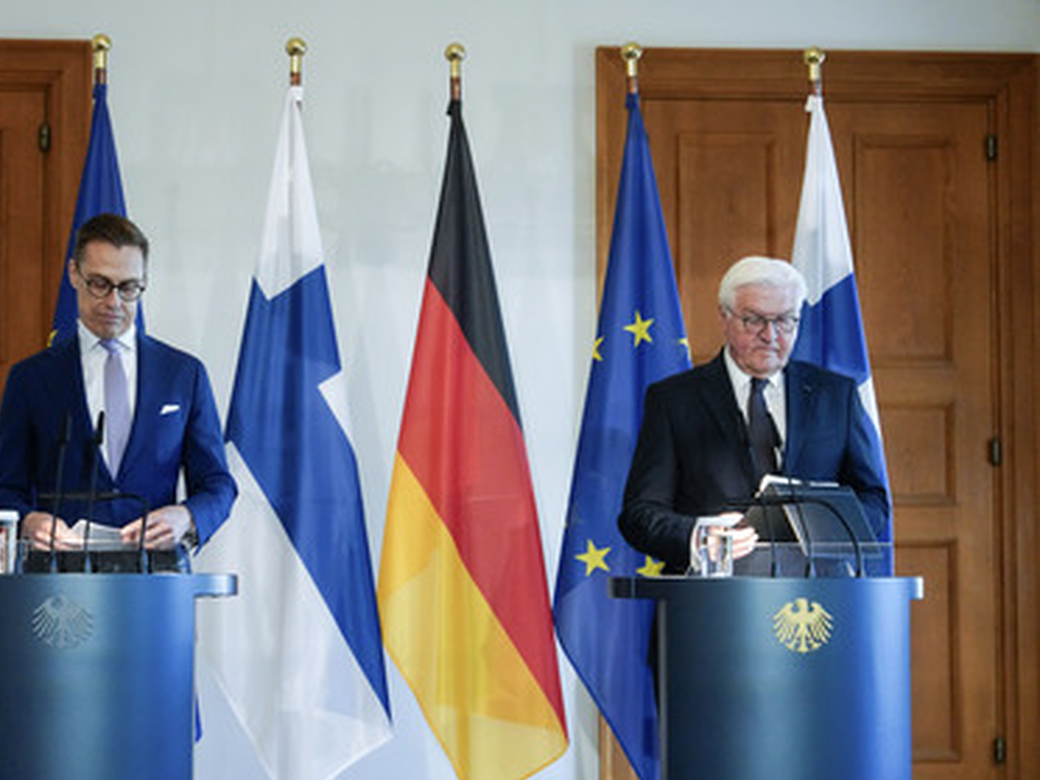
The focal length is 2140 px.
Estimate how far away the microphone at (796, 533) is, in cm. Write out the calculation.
Opposite edges: (747, 521), (865, 521)
Real size parallel to the image plane ≈ 22.6 cm
Apparent size = 865 − 747 = 118 px
Depth = focal length × real size / apparent size = 2140 × 22.6 / 118 = 409.9 cm
